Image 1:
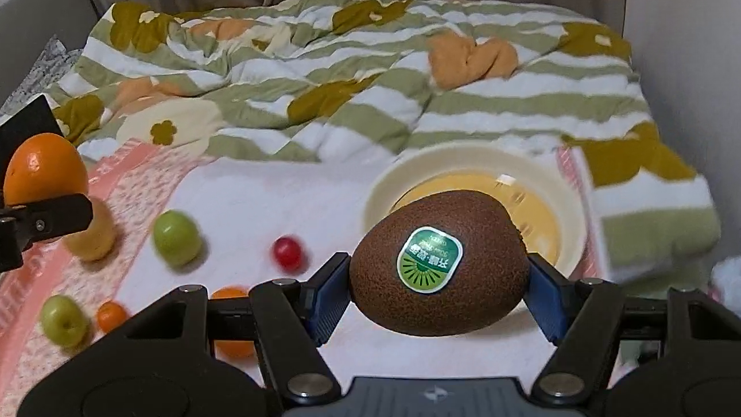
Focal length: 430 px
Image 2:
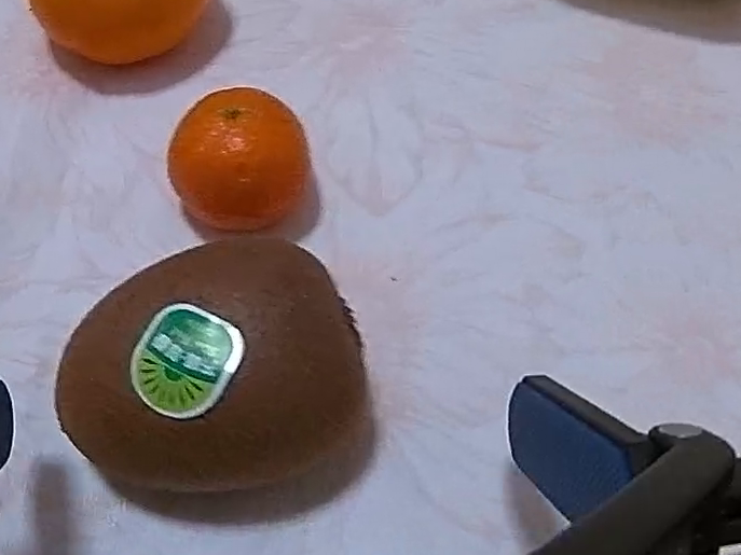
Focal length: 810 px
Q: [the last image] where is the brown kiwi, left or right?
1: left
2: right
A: 1: left
